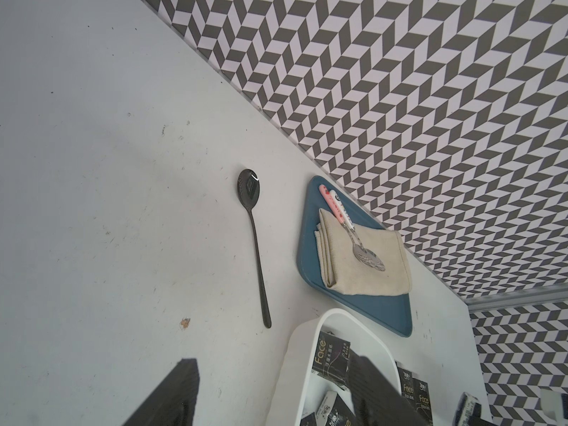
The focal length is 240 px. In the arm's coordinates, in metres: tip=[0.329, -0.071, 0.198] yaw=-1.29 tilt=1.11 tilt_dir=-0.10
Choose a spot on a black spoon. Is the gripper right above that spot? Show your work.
Black spoon: pixel (248, 181)
Going straight down, the gripper lands at: (144, 363)
Error right in the picture ~ 0.096 m
Error up in the picture ~ 0.228 m
Picture right, in the arm's axes = (cos(yaw), sin(yaw)) = (cos(-1.29), sin(-1.29)) = (0.277, -0.961)
Picture up, in the arm's axes = (-sin(yaw), cos(yaw)) = (0.961, 0.277)
Move = error right * picture right + error up * picture up = 0.096 * (0.277, -0.961) + 0.228 * (0.961, 0.277) = (0.246, -0.029) m
Target = tip + move = (0.329, -0.071) + (0.246, -0.029) = (0.575, -0.100) m
Distance to move = sqrt(0.246**2 + (-0.029)**2) = 0.248 m
Lined up (within 0.02 m)? 0.248 >= 0.02, so no
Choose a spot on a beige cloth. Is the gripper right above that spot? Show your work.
Beige cloth: pixel (350, 277)
Going straight down, the gripper lands at: (144, 363)
Error right in the picture ~ 0.303 m
Error up in the picture ~ 0.123 m
Picture right, in the arm's axes = (cos(yaw), sin(yaw)) = (cos(-1.29), sin(-1.29)) = (0.277, -0.961)
Picture up, in the arm's axes = (-sin(yaw), cos(yaw)) = (0.961, 0.277)
Move = error right * picture right + error up * picture up = 0.303 * (0.277, -0.961) + 0.123 * (0.961, 0.277) = (0.202, -0.257) m
Target = tip + move = (0.329, -0.071) + (0.202, -0.257) = (0.531, -0.328) m
Distance to move = sqrt(0.202**2 + (-0.257)**2) = 0.327 m
Lined up (within 0.02 m)? 0.327 >= 0.02, so no
